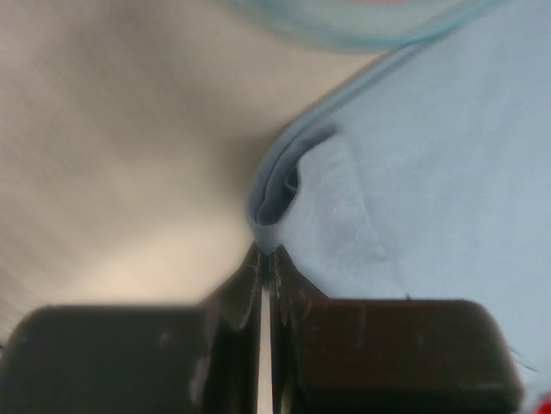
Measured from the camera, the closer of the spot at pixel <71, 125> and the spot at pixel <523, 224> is the spot at pixel <71, 125>.
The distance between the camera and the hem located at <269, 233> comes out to 14 cm.
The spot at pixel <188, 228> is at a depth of 20 cm.
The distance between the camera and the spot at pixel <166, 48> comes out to 16 cm.
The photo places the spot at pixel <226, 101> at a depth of 18 cm.
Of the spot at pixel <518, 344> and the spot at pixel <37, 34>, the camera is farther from the spot at pixel <518, 344>.
